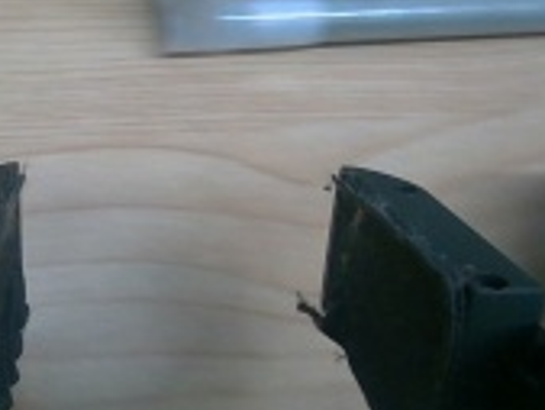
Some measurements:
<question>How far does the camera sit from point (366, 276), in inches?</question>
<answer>roughly 3.8in</answer>
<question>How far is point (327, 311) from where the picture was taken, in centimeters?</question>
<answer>roughly 12.7cm</answer>
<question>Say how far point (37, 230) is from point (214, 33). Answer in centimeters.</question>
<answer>roughly 5.9cm</answer>
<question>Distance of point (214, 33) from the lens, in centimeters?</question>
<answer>roughly 15.1cm</answer>
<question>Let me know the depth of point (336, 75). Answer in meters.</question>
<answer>roughly 0.164m</answer>
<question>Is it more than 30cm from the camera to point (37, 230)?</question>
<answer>no</answer>
